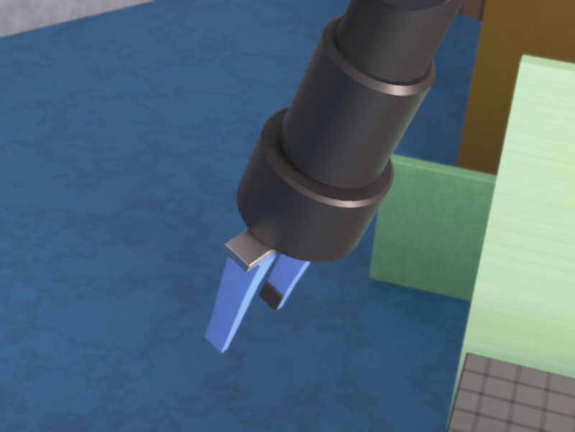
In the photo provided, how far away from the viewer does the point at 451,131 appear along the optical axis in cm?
291.3

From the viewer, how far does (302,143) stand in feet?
1.64

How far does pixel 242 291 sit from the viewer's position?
55.8 centimetres

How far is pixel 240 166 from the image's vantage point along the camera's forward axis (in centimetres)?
265.0

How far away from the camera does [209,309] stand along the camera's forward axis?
2123mm

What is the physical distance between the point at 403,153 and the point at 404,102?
7.631 ft

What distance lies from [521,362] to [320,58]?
0.80 metres

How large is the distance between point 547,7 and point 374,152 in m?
1.92

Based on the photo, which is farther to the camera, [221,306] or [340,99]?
[221,306]

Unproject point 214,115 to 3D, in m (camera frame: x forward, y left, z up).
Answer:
(2.892, 0.205, 0.282)

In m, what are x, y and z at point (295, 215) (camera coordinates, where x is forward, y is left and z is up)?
(0.514, -0.004, 0.000)

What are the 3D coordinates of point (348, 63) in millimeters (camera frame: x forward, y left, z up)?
(465, -28, 69)

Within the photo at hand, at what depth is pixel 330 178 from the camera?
0.50 meters

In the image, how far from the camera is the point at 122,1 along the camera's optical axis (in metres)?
3.54

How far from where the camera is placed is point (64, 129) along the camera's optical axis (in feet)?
9.03

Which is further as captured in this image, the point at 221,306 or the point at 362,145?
the point at 221,306

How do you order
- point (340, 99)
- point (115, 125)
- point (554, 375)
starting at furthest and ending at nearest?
point (115, 125) → point (554, 375) → point (340, 99)

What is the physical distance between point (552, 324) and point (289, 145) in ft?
2.40

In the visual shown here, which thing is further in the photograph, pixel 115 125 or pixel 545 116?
pixel 115 125

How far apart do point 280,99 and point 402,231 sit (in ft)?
3.13

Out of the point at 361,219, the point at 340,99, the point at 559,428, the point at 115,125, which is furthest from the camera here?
the point at 115,125

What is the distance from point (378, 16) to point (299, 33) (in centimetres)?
306.5

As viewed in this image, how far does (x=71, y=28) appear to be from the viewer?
3.36 metres
